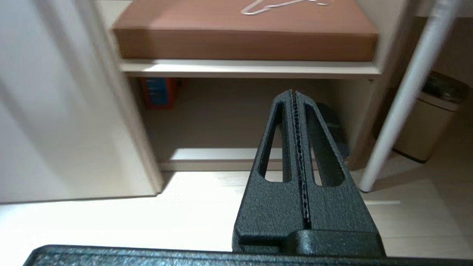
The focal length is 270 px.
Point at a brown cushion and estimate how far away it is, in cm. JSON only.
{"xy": [181, 22], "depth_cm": 70.1}
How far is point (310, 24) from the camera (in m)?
0.72
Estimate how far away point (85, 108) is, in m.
0.65
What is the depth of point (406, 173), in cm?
101.6
